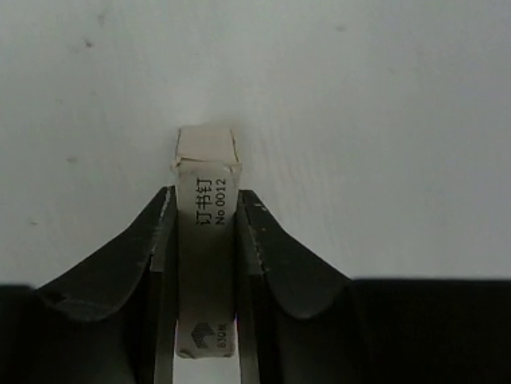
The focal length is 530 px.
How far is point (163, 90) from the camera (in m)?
0.156
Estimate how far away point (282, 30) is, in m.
0.153
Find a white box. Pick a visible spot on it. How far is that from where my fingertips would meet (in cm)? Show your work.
Where the fingertips would meet: at (205, 200), depth ≈ 14.9 cm
White box: at (205, 161), depth ≈ 12.8 cm
Ahead = object depth − fingertip depth = 12.8 − 14.9 = -2.1 cm
Right of the fingertips ≈ 0.0 cm
Down from the fingertips ≈ -1.2 cm
Total distance = √(ahead² + right² + down²) = √((-2.1)² + 0.0² + (-1.2)²) = 2.4 cm
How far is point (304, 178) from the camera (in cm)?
16.6
